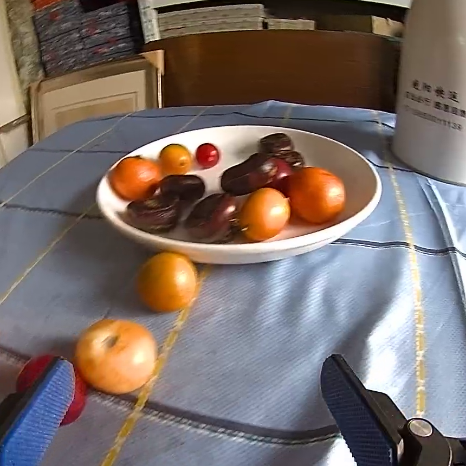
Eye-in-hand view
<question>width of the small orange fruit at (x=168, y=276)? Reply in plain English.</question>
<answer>My estimate is 3.8cm.</answer>
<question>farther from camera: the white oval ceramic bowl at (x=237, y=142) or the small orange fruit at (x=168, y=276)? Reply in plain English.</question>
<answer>Probably the white oval ceramic bowl.</answer>
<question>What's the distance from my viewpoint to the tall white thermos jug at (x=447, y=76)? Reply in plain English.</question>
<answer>Maybe 24.4cm.</answer>
